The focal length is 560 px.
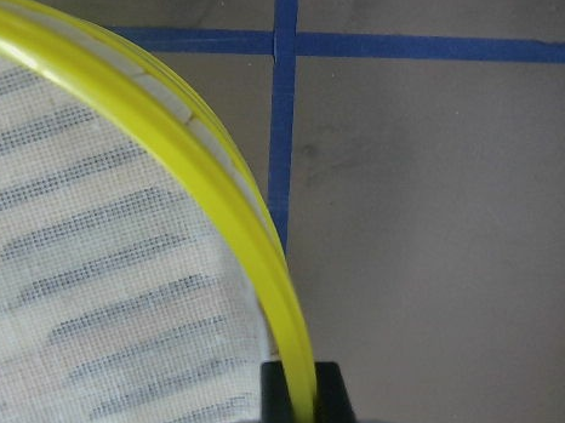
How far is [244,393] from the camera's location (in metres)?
0.17

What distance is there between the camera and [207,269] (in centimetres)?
15.9

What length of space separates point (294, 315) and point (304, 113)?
0.14 metres

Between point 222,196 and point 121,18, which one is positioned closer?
point 222,196

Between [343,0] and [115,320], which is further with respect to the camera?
[343,0]

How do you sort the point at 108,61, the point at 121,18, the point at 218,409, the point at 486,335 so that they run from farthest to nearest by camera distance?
1. the point at 486,335
2. the point at 121,18
3. the point at 218,409
4. the point at 108,61

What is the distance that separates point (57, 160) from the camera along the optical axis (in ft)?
0.48

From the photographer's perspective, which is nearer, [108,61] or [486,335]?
[108,61]

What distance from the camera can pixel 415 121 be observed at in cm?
25.8

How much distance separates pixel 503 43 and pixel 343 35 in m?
0.07

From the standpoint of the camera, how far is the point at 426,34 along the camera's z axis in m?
0.25

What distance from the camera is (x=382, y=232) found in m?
0.27

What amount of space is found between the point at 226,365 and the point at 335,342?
12.4 centimetres

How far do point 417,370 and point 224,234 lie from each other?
8.15 inches

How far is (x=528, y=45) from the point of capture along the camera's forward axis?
25.5cm

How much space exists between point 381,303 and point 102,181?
6.74 inches

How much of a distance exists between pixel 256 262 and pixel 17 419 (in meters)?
0.10

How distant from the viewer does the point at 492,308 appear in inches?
11.39

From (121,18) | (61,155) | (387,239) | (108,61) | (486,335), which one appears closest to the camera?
(108,61)

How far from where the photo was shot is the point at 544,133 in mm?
268

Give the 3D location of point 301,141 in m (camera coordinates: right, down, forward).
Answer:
(0.008, -0.032, 0.253)

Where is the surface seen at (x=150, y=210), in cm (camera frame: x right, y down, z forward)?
(-3.6, 0.0, 15.3)

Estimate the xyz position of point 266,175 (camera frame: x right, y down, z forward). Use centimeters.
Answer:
(-0.8, -1.7, 25.5)
